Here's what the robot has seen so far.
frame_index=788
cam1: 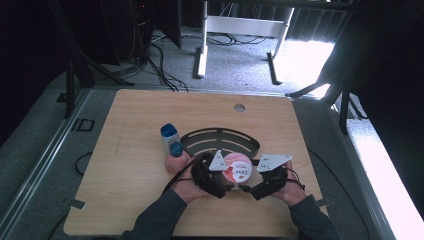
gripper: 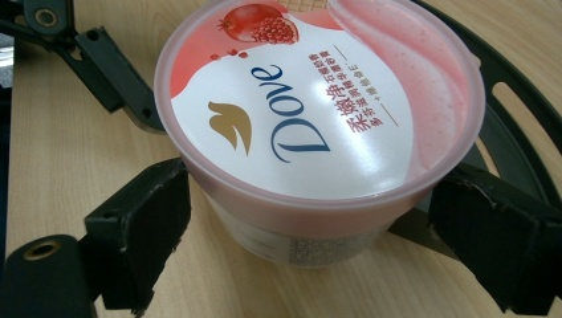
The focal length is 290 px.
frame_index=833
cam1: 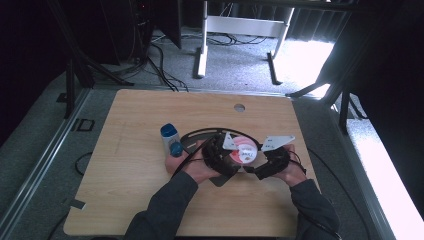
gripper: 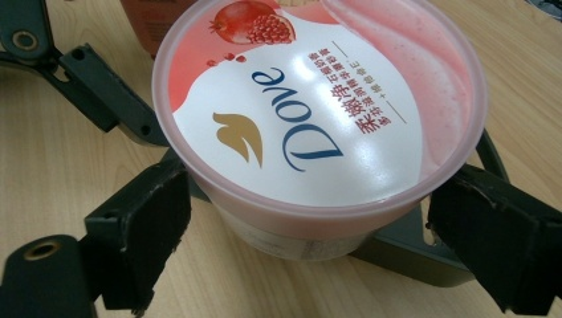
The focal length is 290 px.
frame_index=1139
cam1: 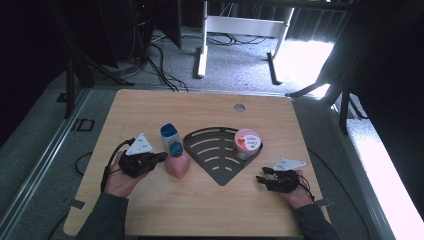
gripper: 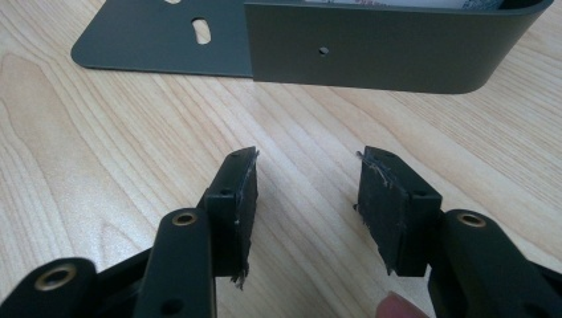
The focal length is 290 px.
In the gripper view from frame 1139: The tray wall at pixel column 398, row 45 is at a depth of 118 mm.
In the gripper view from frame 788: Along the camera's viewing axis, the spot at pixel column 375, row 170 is 62 mm out.
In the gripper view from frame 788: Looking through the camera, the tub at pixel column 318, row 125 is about 68 mm away.
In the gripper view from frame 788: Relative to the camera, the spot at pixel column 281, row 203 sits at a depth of 58 mm.
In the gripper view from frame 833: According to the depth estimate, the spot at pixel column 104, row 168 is 206 mm from the camera.
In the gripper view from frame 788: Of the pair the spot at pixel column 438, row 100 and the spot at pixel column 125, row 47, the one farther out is the spot at pixel column 125, row 47.
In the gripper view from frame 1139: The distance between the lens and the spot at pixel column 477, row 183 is 114 mm.
